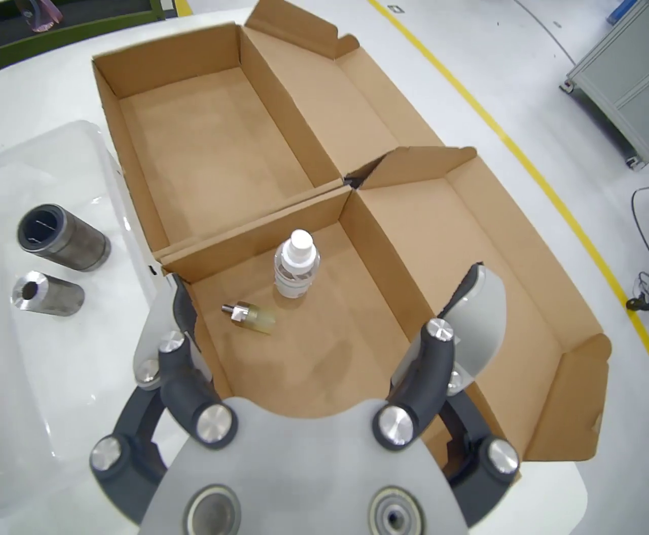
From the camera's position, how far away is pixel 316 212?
27.2 centimetres

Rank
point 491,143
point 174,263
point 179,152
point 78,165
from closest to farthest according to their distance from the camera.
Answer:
point 174,263
point 78,165
point 179,152
point 491,143

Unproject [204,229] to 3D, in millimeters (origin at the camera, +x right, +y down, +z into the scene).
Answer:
(-141, -35, 298)

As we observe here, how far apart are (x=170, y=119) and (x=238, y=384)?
375 millimetres

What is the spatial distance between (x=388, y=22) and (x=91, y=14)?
171.4cm

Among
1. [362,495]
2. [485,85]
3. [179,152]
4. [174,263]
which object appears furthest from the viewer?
[485,85]

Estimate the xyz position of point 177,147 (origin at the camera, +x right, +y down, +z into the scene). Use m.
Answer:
(-0.196, -0.155, 0.332)

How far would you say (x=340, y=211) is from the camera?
11.82 inches

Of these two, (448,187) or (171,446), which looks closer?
(171,446)

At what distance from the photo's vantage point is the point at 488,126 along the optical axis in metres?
1.302

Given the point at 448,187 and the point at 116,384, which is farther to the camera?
the point at 448,187

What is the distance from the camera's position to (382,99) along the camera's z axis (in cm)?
43.0

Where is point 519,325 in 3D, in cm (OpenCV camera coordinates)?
(25.4, 8.5, 28.8)

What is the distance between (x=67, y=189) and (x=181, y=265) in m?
0.188

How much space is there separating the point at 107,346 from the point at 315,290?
0.232 metres

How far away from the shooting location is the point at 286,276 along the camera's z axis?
0.665ft

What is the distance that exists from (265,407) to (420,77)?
178.8 cm

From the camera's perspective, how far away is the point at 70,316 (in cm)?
25.1

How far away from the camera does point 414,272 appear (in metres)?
0.246

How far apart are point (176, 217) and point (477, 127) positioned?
63.25 inches

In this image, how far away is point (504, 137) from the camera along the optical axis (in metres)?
1.291

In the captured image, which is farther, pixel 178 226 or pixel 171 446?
pixel 178 226

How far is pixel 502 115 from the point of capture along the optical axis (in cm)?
135.9
